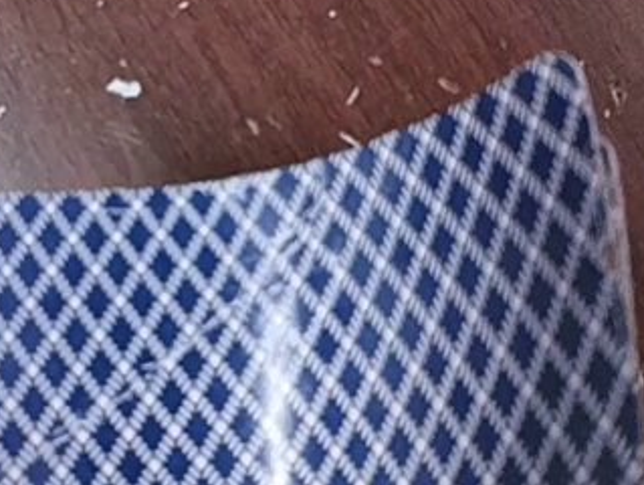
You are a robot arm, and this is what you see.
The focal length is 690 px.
Input: The point at (x=31, y=158) — depth? A rough figure will do.
Output: Its depth is about 0.09 metres.
Input: The point at (x=273, y=59) — depth? A rough figure will do.
Output: Its depth is about 0.10 metres.
Input: The point at (x=75, y=120) — depth? A rough figure will do.
Output: Its depth is about 0.09 metres.
Input: The point at (x=493, y=225) — depth? A rough figure will do.
Output: Its depth is about 0.06 metres.
